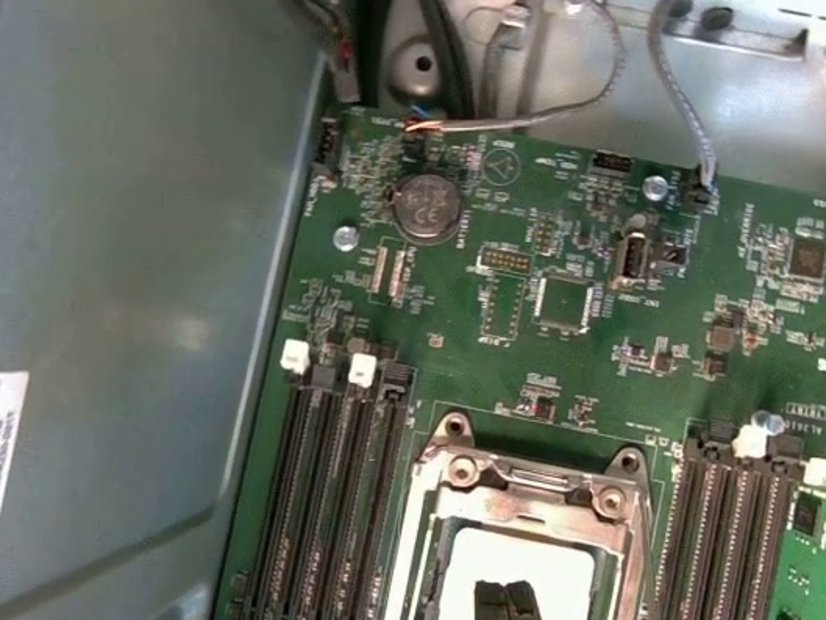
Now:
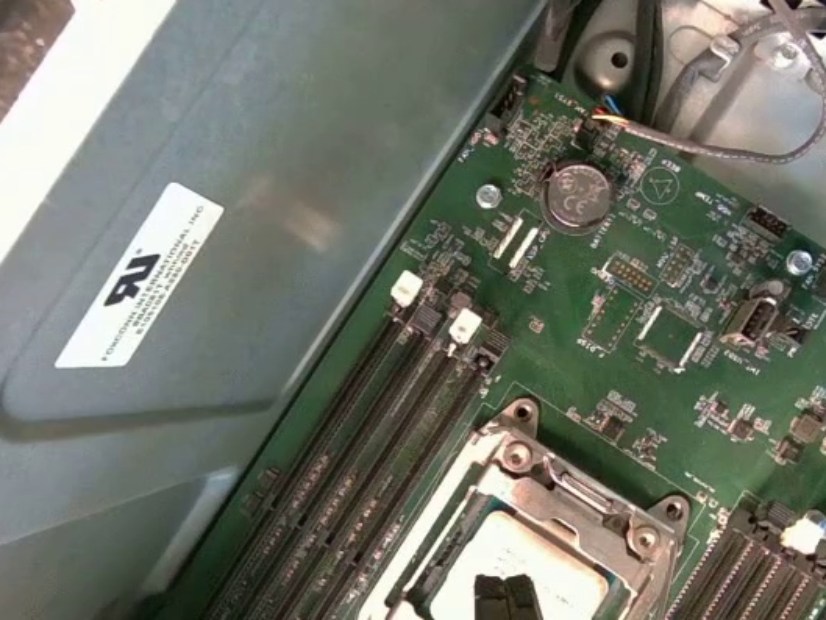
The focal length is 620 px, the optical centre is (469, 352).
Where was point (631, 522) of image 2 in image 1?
[592, 490]
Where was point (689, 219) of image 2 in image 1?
[540, 187]
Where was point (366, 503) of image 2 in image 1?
[340, 569]
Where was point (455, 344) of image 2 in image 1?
[361, 390]
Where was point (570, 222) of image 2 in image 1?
[429, 233]
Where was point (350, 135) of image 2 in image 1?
[153, 246]
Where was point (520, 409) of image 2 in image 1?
[452, 424]
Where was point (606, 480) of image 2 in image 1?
[555, 459]
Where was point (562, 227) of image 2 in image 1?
[424, 240]
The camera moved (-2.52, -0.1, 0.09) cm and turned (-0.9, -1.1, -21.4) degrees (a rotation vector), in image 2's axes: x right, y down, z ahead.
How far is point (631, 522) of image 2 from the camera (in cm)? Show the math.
In image 1: (592, 490)
Lens distortion: small
Without the rotation = (592, 490) rotated by (0.9, 1.1, 21.4) degrees = (547, 518)
Parallax in x = 547 - 631 = -84 px
Pixels from centre = 547 - 469 = 78 px
Depth = (focal length * move right - pixels from centre * move ahead) / parallax = (620 * (-2.52) - 78 * 0.09) / (-84) = (-1562.4 - 7.02) / (-84) = -1569.42 / (-84) = 18.7 cm
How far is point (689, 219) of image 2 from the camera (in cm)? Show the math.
In image 1: (540, 187)
Lens distortion: small
Without the rotation = (540, 187) rotated by (0.9, 1.1, 21.4) degrees = (610, 216)
Parallax in x = 610 - 689 = -79 px
Pixels from centre = 610 - 469 = 141 px
Depth = (focal length * move right - pixels from centre * move ahead) / parallax = (620 * (-2.52) - 141 * 0.09) / (-79) = (-1562.4 - 12.69) / (-79) = -1575.09 / (-79) = 19.9 cm
